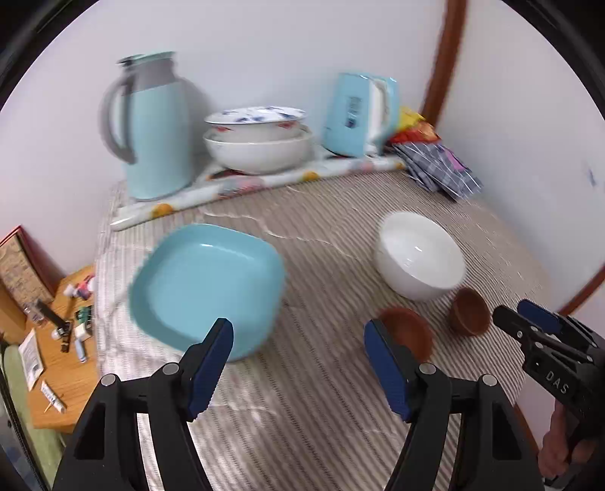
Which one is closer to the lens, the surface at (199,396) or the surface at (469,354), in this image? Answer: The surface at (199,396).
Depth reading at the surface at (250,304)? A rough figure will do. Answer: 23 cm.
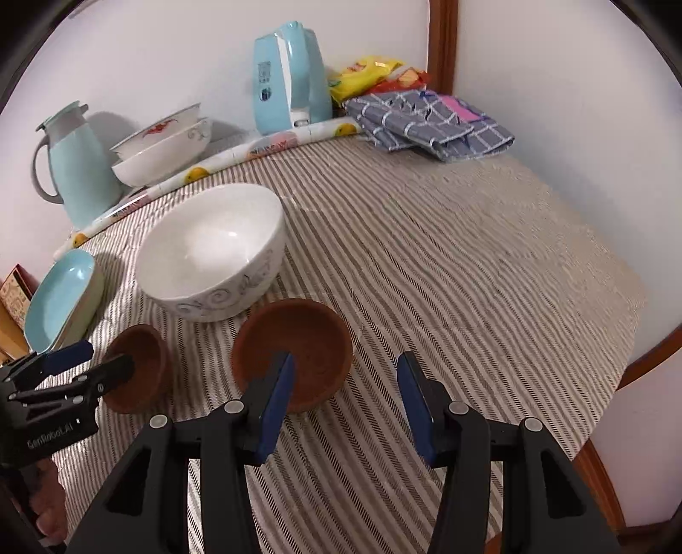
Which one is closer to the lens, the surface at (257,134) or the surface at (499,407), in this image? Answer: The surface at (499,407).
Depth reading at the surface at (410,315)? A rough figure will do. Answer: 19 cm.
